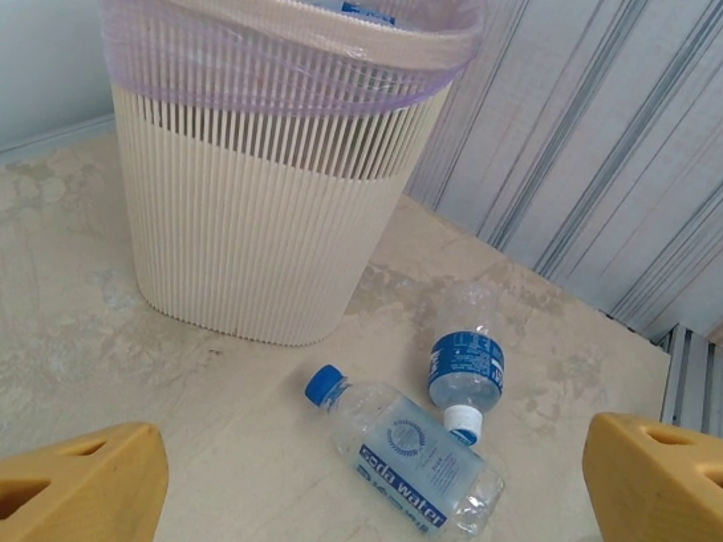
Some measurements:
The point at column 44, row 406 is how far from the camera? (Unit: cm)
The point at column 44, row 406 sits about 38.1 centimeters away.
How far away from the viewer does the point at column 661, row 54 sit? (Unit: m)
Roughly 0.536 meters.
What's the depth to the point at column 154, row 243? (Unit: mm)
Close to 399 millimeters.
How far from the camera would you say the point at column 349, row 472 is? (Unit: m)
0.407 meters from the camera.
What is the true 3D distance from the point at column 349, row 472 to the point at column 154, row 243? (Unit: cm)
It comes to 23.3 centimeters.
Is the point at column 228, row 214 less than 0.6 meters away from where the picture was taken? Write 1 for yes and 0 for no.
1
